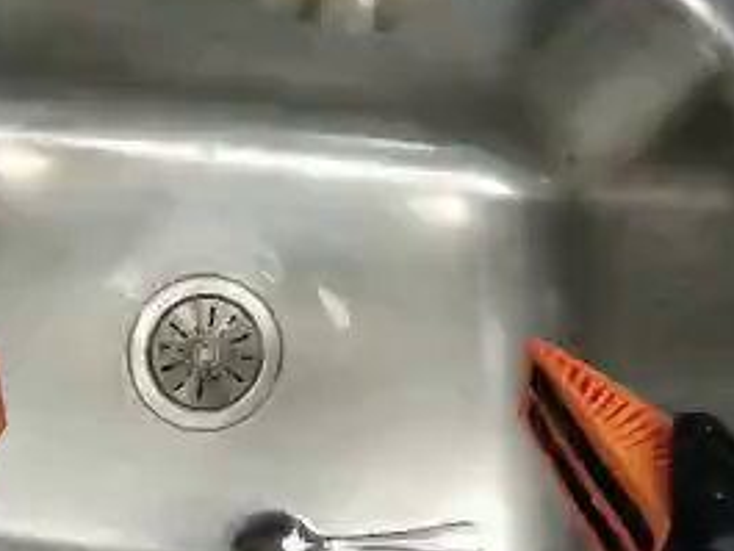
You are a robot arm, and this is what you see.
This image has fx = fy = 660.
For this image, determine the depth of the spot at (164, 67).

17 inches.

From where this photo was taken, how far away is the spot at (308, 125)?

19 inches.

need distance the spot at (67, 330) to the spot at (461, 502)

12 inches.

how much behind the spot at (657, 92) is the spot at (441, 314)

4 inches.

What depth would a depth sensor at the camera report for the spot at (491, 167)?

20 inches.

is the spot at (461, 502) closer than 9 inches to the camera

No.

